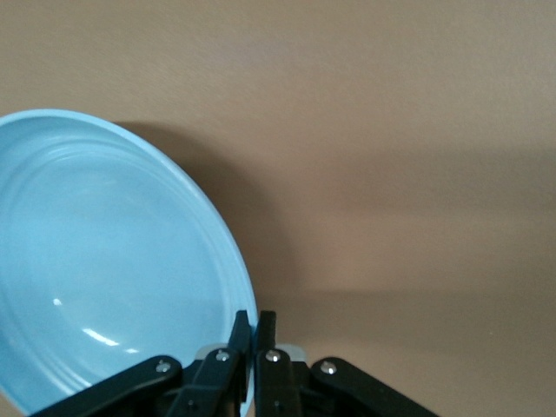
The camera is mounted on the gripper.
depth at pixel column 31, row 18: 16.7cm
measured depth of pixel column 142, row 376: 10.5cm
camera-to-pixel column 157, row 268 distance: 17.3cm
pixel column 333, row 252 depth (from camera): 17.5cm
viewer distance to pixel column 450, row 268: 16.9cm
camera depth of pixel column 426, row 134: 15.5cm
